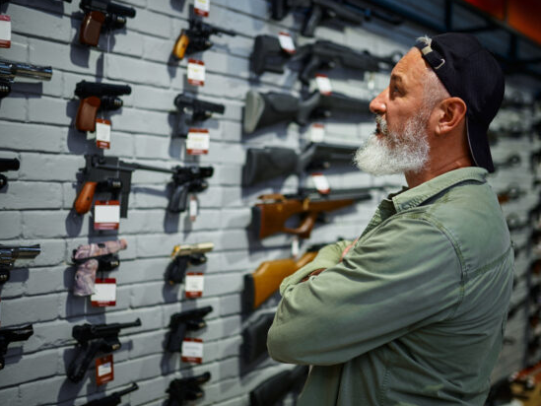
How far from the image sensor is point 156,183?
2232 mm

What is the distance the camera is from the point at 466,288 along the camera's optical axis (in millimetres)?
1179

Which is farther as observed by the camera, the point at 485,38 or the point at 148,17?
the point at 485,38

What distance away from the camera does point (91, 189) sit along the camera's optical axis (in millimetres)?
1954

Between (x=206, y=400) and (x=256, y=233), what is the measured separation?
905 millimetres

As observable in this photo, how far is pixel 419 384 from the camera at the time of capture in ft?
3.95

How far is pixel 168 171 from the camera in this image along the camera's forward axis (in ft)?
7.14

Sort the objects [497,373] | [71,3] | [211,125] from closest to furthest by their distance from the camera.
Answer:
[71,3] < [211,125] < [497,373]

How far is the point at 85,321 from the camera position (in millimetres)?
2040

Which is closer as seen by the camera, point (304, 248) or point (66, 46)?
point (66, 46)

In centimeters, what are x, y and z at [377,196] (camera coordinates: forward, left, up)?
(343, -78, 5)

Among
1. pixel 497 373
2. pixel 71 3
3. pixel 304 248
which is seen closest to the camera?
pixel 71 3

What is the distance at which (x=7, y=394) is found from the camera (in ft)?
6.01

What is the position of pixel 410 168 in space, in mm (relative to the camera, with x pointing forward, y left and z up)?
(1445, -430, 108)

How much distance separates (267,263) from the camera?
8.49 ft

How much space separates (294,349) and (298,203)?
1499mm

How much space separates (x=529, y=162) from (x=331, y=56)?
3521mm

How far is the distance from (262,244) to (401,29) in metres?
2.02

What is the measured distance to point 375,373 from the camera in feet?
4.04

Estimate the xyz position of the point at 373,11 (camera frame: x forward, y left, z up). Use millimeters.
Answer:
(3108, -683, 1265)

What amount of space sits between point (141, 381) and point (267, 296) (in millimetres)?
762

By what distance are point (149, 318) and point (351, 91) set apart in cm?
197

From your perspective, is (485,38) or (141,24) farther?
(485,38)
